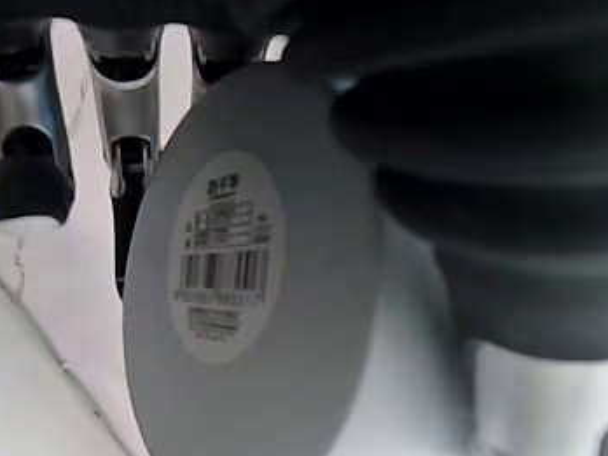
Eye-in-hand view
> How far is pixel (x=273, y=374) from where the picture was taken?
8.2 cm
> Distance of pixel (x=318, y=147) from the lens?
8.4 cm
> Tell me which of pixel (x=252, y=304) and pixel (x=56, y=114) sits nearer to the lens.
pixel (x=252, y=304)
> Distance of pixel (x=317, y=117) from the lens?
8.5 cm
> What distance separates pixel (x=241, y=158) from the camera?
9.6 cm
> How much distance separates the camera from pixel (x=55, y=13)?
8.7 cm
